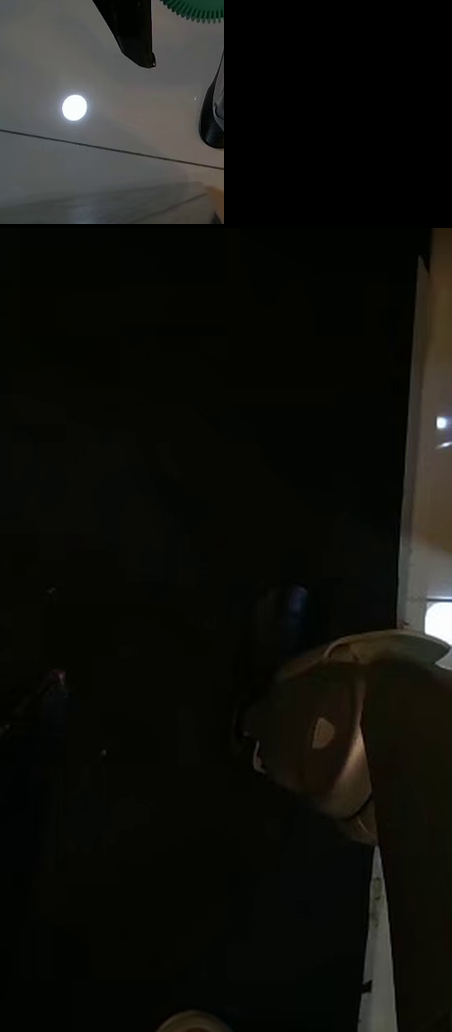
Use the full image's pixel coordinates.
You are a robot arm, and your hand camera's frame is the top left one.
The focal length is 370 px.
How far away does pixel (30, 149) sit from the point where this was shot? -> Estimated at 0.646 m.
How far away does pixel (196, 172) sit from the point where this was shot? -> Estimated at 0.618 m.
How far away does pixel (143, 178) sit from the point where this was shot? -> Estimated at 0.625 m.
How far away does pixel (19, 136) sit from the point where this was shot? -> Estimated at 0.649 m.
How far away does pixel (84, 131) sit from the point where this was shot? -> Estimated at 0.635 m.
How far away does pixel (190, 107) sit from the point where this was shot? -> Estimated at 0.616 m.
